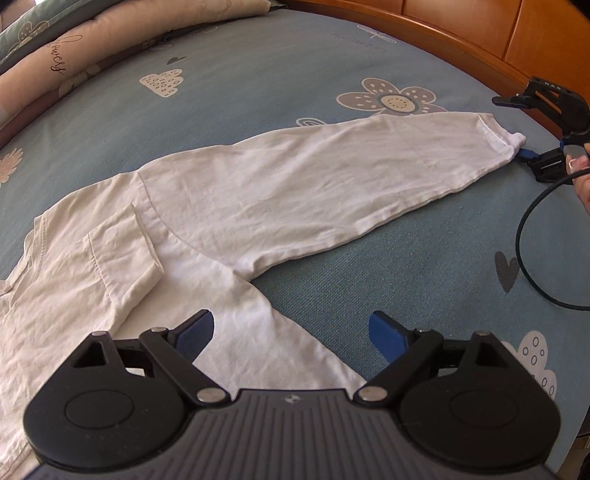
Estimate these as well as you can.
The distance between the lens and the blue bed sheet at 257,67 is 36.3 centimetres.
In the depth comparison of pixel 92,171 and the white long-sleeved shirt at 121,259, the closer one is the white long-sleeved shirt at 121,259.
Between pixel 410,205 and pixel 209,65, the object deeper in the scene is pixel 209,65.
